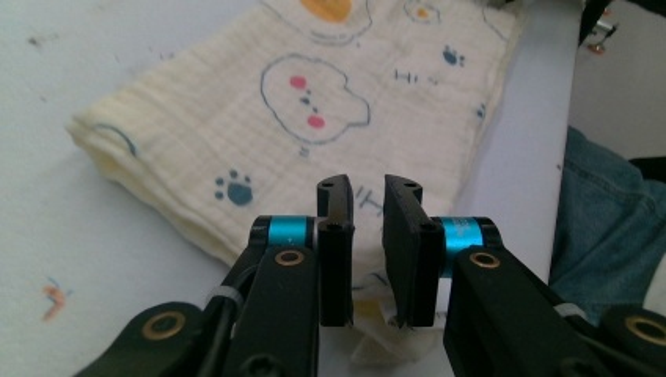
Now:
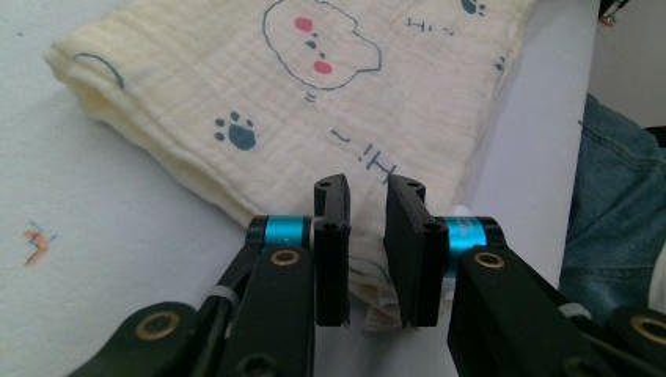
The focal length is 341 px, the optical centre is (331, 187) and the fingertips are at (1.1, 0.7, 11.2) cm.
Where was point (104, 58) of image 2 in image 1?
[119, 128]
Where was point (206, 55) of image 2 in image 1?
[209, 118]
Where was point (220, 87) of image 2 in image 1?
[221, 147]
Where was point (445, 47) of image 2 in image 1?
[429, 97]
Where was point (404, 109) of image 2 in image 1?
[393, 156]
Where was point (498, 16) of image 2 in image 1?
[477, 65]
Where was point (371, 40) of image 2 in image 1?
[360, 95]
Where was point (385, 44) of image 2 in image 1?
[374, 98]
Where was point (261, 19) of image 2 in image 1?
[259, 80]
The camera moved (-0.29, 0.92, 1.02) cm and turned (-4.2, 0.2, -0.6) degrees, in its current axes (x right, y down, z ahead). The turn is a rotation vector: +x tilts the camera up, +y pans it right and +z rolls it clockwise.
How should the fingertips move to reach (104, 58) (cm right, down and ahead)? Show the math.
Match in image 1: (119, 128)
Lens distortion: small
Without the rotation = (119, 128) rotated by (4.2, -0.2, 0.6) degrees = (115, 99)
Shift in y = 99 - 58 = 41 px
Pixels from centre = 99 - 187 = -88 px
Depth = (focal length * move down - pixels from centre * move ahead) / shift = (341 * 0.92 - (-88) * 1.02) / 41 = (313.72 - (-89.76)) / 41 = 403.48 / 41 = 9.8 cm
Right of the camera = (x - centre x) * depth / focal length = (104 - 331) * 9.8 / 341 = -6.5 cm
Down from the camera = (y - centre y) * depth / focal length = (58 - 187) * 9.8 / 341 = -3.7 cm
From the fingertips = (right, down, depth) - fingertips = (-6.5, -3.7, 9.8) - (1.1, 0.7, 11.2) = (-7.6, -4.4, -1.4) cm
Between the fingers? no
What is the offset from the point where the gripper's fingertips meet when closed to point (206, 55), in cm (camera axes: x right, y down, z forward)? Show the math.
Match in image 1: (209, 118)
Lens distortion: small
Without the rotation = (209, 118) rotated by (4.2, -0.2, 0.6) degrees = (206, 90)
Shift in y = 90 - 55 = 35 px
Pixels from centre = 90 - 187 = -97 px
Depth = (focal length * move down - pixels from centre * move ahead) / shift = (341 * 0.92 - (-97) * 1.02) / 35 = (313.72 - (-98.94)) / 35 = 412.66 / 35 = 11.8 cm
Right of the camera = (x - centre x) * depth / focal length = (206 - 331) * 11.8 / 341 = -4.3 cm
Down from the camera = (y - centre y) * depth / focal length = (55 - 187) * 11.8 / 341 = -4.6 cm
From the fingertips = (right, down, depth) - fingertips = (-4.3, -4.6, 11.8) - (1.1, 0.7, 11.2) = (-5.4, -5.3, 0.6) cm
Between the fingers? no
